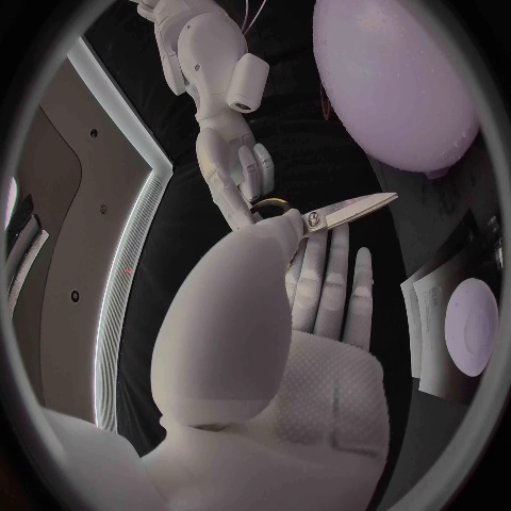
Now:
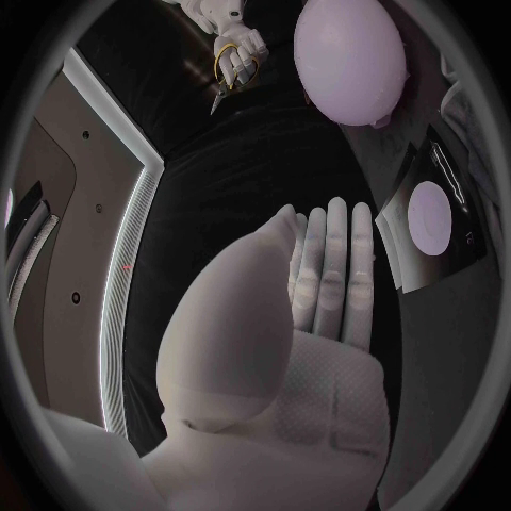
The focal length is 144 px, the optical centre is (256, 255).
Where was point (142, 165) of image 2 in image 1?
[150, 168]
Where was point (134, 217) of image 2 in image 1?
[139, 221]
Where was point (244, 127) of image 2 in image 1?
[256, 137]
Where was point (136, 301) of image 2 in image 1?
[135, 307]
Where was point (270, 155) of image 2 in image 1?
[282, 172]
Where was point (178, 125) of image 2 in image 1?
[188, 130]
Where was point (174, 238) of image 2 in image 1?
[175, 250]
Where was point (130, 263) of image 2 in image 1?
[132, 267]
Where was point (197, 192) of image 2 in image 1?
[202, 203]
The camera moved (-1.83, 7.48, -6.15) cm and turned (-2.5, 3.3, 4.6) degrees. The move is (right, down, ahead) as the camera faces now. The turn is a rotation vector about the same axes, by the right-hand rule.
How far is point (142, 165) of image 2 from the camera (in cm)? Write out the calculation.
Same point in image 1: (150, 168)
Lens distortion: too large to triangulate
Depth: about 109.0 cm
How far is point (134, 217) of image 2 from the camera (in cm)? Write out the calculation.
Same point in image 1: (139, 221)
Lens distortion: too large to triangulate
Depth: about 106.2 cm
